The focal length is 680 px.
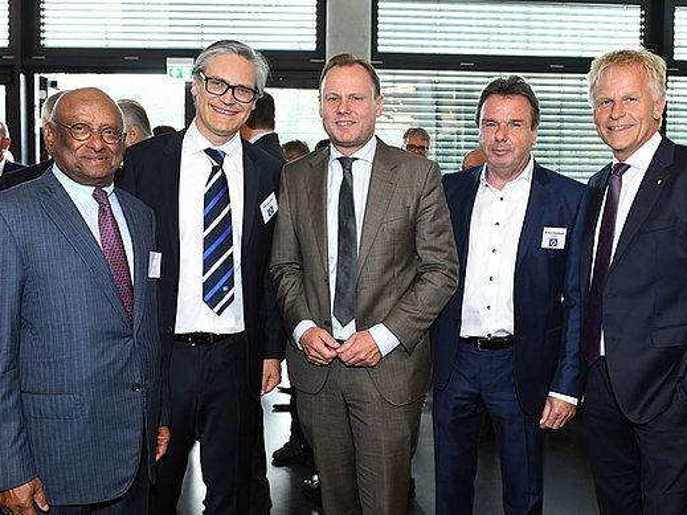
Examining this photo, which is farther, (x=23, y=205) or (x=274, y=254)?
(x=274, y=254)

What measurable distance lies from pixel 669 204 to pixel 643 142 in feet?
0.92

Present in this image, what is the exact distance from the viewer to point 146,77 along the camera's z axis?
23.0 feet

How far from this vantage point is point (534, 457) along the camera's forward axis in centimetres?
255

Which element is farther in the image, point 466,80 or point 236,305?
point 466,80

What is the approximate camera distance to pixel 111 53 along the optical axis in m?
6.93

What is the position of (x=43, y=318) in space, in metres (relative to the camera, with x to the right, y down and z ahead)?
(-0.81, 0.16, 1.84)

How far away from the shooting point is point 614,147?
2.42 m

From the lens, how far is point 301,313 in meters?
2.46

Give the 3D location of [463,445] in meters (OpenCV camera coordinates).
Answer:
(0.47, 0.73, 2.63)

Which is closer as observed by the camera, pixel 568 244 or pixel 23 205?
pixel 23 205

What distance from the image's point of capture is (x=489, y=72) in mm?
7205

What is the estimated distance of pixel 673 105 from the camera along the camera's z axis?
7381mm

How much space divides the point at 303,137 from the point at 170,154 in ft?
15.8

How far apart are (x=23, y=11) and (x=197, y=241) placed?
5.67 metres

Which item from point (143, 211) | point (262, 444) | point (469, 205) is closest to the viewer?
point (143, 211)

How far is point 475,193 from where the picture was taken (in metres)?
2.69

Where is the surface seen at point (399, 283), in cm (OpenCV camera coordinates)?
(20, 9, 243)

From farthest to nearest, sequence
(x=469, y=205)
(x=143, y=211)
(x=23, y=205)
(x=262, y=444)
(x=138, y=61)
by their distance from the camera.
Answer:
(x=138, y=61) → (x=262, y=444) → (x=469, y=205) → (x=143, y=211) → (x=23, y=205)

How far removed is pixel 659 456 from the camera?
7.43 ft

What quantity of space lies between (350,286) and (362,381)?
34cm

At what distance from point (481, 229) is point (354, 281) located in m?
0.57

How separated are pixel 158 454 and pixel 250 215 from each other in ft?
2.98
